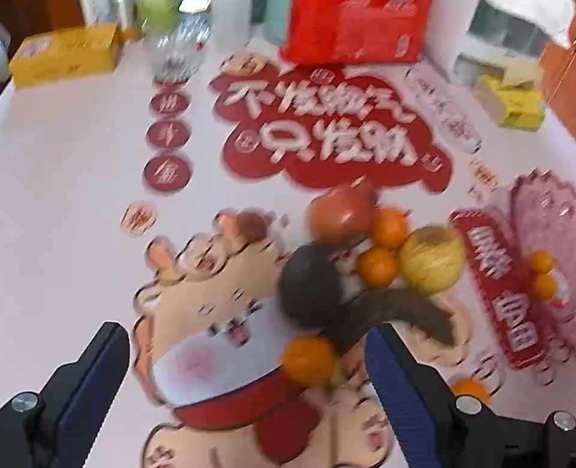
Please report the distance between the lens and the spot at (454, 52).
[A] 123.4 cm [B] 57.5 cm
[B] 57.5 cm
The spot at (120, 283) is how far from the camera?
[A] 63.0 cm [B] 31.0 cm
[B] 31.0 cm
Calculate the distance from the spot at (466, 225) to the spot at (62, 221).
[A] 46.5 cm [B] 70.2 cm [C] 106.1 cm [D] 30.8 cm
[A] 46.5 cm
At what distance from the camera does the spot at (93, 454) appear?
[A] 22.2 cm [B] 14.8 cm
[A] 22.2 cm
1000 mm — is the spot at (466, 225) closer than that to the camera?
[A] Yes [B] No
[A] Yes
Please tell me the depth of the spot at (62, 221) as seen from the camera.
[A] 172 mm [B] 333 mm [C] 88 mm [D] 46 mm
[B] 333 mm
